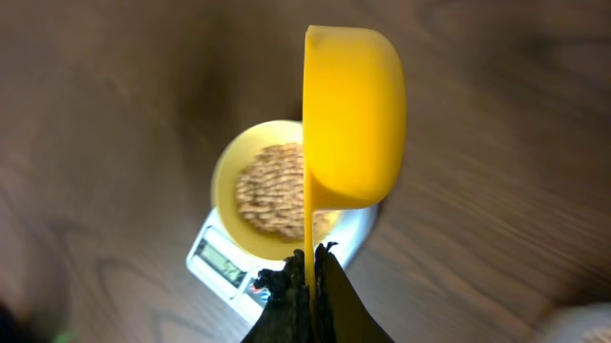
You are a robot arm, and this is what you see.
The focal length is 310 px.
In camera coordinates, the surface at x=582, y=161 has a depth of 266 millimeters.
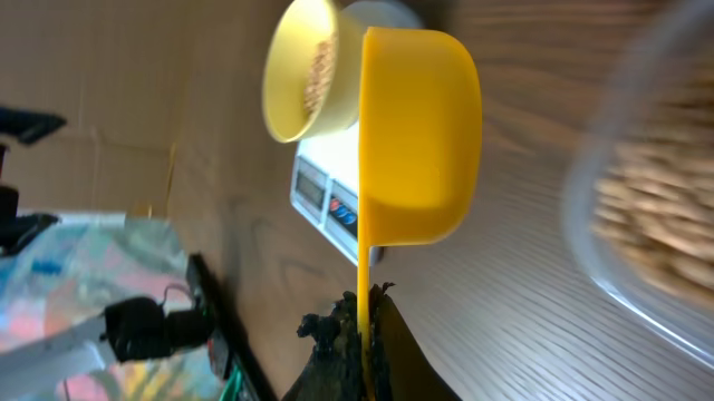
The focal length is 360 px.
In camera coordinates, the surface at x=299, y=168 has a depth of 408 millimeters.
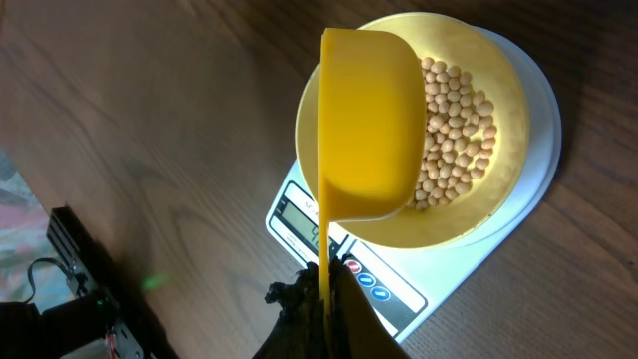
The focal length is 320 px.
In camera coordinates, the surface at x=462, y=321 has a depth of 233 millimeters.
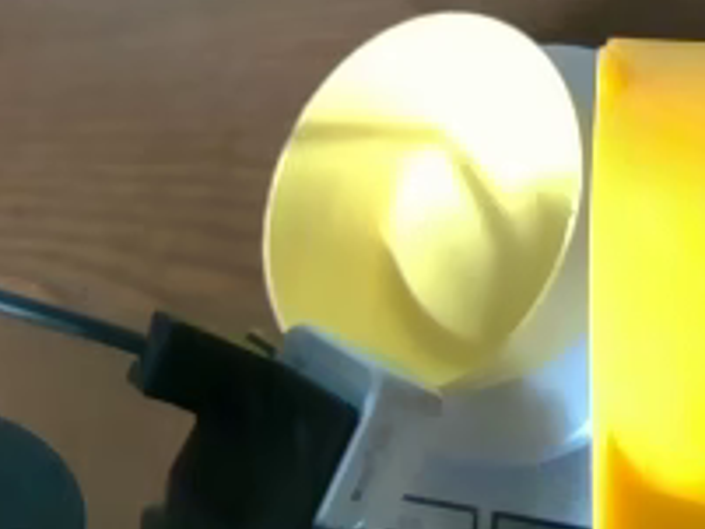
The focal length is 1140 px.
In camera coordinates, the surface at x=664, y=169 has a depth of 94 millimeters.
